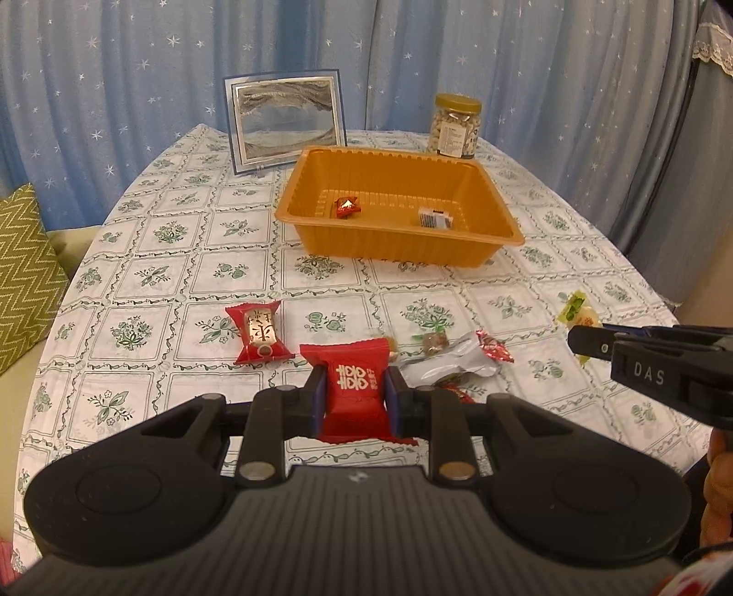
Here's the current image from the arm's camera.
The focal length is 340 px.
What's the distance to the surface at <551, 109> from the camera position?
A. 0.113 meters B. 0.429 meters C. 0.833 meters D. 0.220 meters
C
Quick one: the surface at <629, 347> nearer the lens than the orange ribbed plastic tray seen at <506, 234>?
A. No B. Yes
B
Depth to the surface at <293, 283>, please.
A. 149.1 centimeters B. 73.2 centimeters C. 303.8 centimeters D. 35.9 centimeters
D
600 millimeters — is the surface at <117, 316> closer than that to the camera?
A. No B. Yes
B
